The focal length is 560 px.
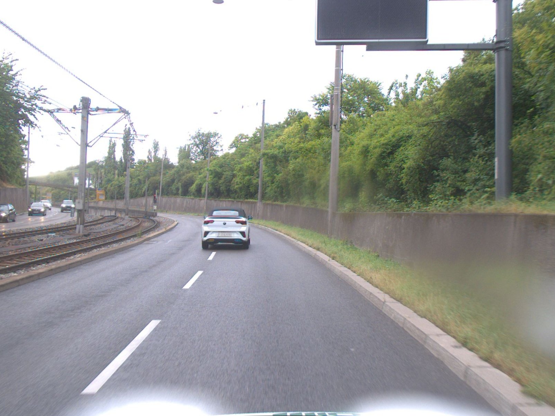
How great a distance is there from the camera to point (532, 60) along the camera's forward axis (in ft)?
31.9

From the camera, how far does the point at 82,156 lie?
30.3m

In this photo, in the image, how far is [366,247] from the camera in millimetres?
17059

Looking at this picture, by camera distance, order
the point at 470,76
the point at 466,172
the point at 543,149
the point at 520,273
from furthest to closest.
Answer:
the point at 466,172 > the point at 470,76 > the point at 543,149 > the point at 520,273

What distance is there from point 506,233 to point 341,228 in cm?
1415

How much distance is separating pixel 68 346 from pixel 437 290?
16.7 feet

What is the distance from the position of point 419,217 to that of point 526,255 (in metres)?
5.04

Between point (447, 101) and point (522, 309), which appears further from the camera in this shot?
point (447, 101)

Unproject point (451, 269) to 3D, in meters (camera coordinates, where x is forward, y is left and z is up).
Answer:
(10.01, -3.12, -1.06)

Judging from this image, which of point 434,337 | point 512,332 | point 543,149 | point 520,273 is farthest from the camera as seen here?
point 543,149

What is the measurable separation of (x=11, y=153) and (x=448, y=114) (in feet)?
193

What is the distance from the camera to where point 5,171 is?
6291 centimetres

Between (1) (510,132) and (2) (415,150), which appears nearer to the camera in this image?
(1) (510,132)

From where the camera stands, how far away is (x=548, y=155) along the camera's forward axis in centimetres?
934

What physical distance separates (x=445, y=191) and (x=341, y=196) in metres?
12.2

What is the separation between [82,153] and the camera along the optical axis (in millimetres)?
30337

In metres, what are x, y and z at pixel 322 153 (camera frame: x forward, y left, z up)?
(38.80, -3.11, 3.63)

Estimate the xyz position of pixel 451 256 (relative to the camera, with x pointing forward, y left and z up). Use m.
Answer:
(10.04, -3.14, -0.84)

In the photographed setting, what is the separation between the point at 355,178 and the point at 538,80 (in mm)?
14501

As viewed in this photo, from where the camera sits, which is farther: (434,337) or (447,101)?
(447,101)

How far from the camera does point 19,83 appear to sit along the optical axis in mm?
60753

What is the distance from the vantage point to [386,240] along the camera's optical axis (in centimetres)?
1504

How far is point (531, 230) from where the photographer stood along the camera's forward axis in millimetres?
7264
